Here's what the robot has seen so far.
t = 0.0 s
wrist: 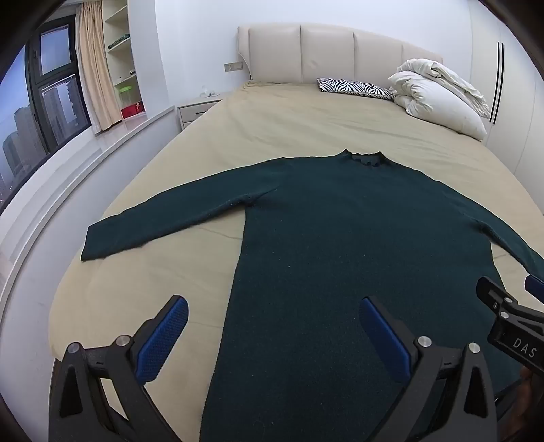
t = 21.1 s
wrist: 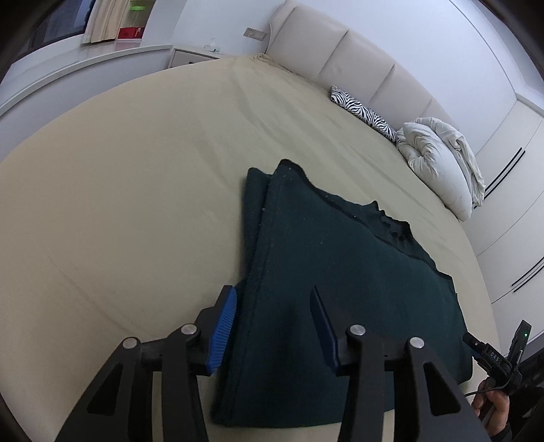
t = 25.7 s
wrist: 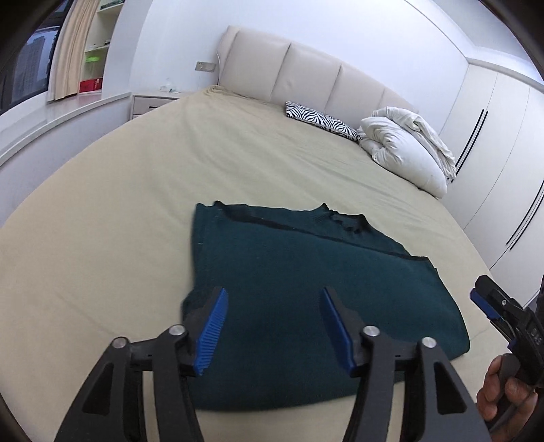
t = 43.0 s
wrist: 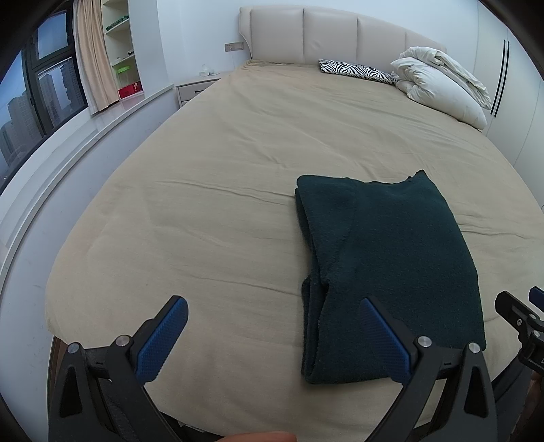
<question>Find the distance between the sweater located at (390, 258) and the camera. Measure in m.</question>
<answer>0.207</answer>
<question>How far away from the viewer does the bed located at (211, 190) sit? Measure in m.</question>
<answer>0.292</answer>
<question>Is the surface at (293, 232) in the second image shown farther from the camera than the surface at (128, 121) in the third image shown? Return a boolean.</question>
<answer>False</answer>
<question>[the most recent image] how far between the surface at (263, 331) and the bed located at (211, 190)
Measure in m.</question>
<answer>0.208</answer>
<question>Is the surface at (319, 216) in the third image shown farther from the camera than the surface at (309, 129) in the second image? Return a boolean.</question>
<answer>False</answer>
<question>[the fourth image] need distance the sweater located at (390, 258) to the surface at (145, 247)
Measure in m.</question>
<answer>0.298</answer>
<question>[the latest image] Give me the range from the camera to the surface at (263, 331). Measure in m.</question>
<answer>0.177</answer>
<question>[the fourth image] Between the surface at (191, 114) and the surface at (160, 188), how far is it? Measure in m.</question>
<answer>0.357</answer>
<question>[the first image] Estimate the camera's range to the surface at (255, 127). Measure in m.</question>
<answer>0.598</answer>
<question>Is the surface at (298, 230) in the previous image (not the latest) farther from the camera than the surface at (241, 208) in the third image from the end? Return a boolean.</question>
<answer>True</answer>
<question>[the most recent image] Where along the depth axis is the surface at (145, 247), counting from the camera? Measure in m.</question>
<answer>0.234</answer>
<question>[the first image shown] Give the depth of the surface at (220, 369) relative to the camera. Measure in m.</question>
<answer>0.167</answer>
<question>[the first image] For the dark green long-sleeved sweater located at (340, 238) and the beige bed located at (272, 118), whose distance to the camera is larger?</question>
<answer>beige bed</answer>
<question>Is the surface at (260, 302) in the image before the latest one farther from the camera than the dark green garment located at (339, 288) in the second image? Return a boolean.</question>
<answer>True</answer>
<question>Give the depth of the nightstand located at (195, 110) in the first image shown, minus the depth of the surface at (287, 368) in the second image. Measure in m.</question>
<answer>1.369</answer>
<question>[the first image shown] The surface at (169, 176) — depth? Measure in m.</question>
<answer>0.423</answer>
